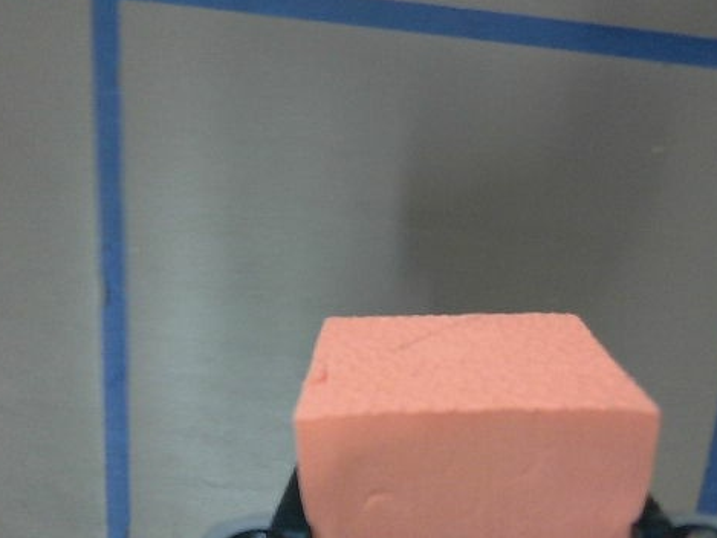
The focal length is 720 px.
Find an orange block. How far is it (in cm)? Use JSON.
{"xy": [477, 450], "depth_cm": 11.2}
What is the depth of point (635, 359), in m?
0.276
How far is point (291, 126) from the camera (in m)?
0.258
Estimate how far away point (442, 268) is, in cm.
26.9
